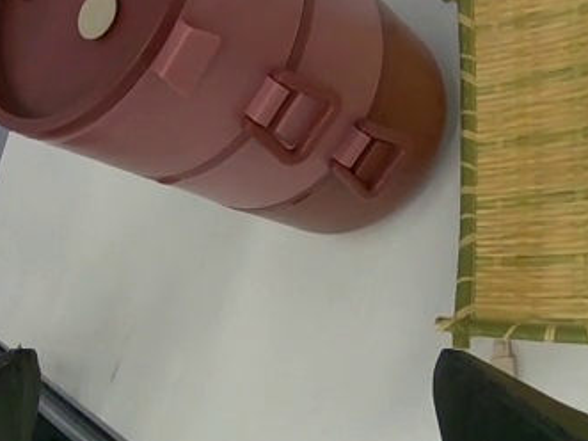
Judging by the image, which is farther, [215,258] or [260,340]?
[215,258]

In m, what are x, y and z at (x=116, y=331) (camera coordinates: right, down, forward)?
(-0.150, 0.094, 0.575)

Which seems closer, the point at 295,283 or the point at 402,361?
the point at 402,361

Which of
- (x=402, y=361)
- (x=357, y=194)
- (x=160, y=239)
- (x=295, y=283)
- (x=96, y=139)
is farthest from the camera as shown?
(x=160, y=239)

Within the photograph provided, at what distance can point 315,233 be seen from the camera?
1.475ft

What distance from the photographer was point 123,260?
58.6 centimetres

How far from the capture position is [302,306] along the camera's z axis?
1.539 feet

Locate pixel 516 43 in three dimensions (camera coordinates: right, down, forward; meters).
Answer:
(0.125, -0.100, 0.413)

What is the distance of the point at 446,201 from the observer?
1.393 ft

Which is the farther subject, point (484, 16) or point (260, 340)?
point (260, 340)

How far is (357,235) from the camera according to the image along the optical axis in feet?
1.498

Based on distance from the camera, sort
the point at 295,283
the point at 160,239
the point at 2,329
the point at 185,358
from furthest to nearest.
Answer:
the point at 2,329 > the point at 160,239 > the point at 185,358 > the point at 295,283

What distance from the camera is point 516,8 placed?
1.358 ft

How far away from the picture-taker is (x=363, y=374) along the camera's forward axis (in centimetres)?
43.2

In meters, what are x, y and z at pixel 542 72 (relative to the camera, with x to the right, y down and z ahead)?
(0.137, -0.081, 0.403)

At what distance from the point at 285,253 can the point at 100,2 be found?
245 mm

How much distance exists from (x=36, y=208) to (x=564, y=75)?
0.497 m

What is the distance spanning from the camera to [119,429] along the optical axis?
54.8 cm

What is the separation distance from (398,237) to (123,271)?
0.257 meters

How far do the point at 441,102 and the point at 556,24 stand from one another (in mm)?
73

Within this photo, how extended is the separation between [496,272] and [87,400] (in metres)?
0.366

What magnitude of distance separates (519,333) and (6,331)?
509 mm

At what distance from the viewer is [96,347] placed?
0.584 meters
